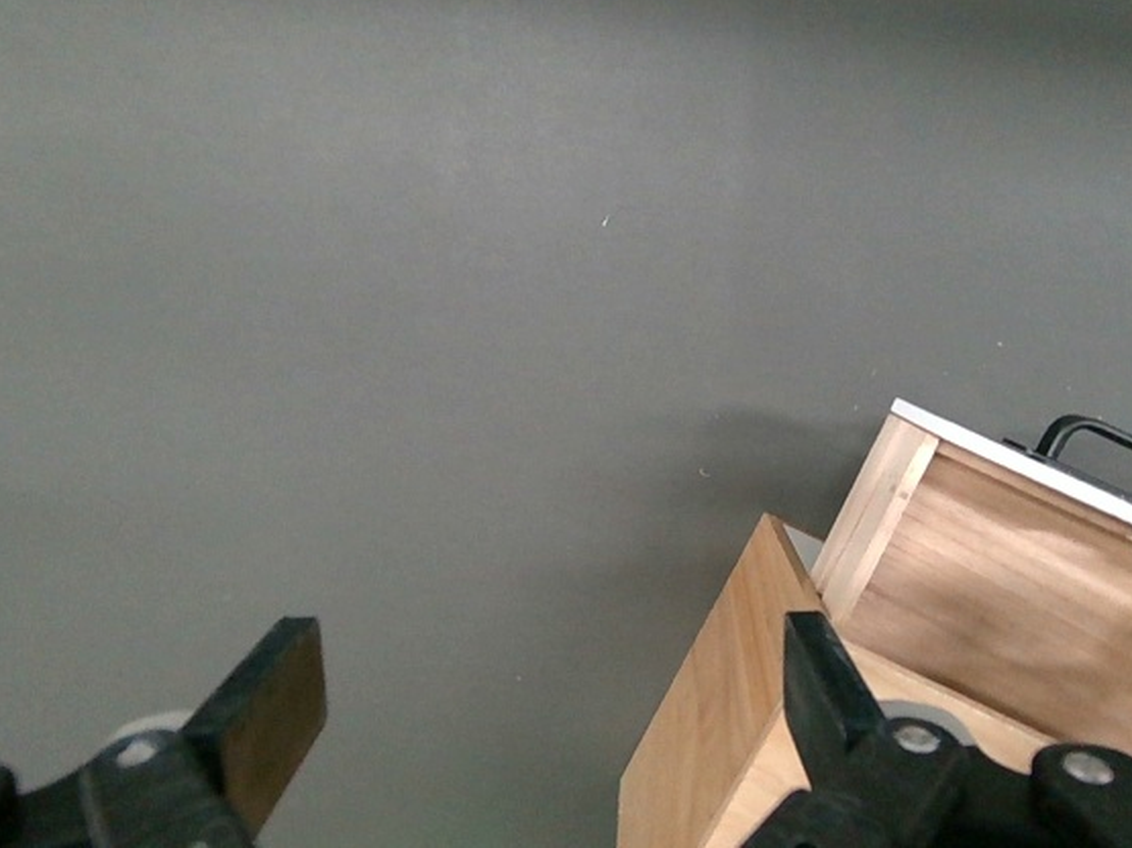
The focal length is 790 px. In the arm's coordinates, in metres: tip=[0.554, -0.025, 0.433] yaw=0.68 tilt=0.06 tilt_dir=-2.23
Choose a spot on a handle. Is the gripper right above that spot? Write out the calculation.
Handle: pixel (1069, 425)
Where the gripper would land: (629, 389)
Error right in the picture ≈ 0.250 m
Error up in the picture ≈ -0.001 m
Picture right, in the arm's axes = (cos(yaw), sin(yaw)) = (cos(0.68), sin(0.68)) = (0.778, 0.629)
Picture up, in the arm's axes = (-sin(yaw), cos(yaw)) = (-0.629, 0.778)
Move = error right · picture right + error up · picture up = 0.250 · (0.778, 0.629) + (-0.001) · (-0.629, 0.778) = (0.195, 0.156) m
Target = tip + move = (0.554, -0.025) + (0.195, 0.156) = (0.749, 0.131) m
Length of the move = √(0.195² + 0.156²) = 0.250 m
Lined up (within 0.02 m)? 0.250 ≥ 0.02, so no
